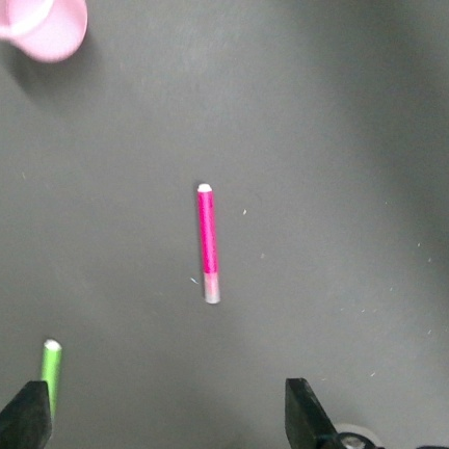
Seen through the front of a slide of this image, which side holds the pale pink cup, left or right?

left

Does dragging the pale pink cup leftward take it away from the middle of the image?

yes

